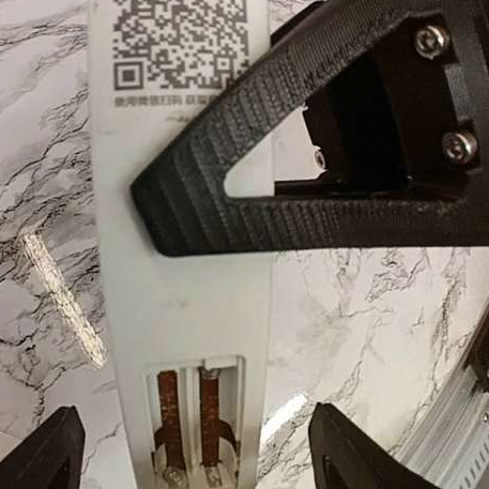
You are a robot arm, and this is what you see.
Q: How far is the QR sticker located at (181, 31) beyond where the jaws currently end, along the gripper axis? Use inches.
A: 0.2 inches.
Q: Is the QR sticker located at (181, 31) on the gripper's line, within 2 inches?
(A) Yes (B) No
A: (B) No
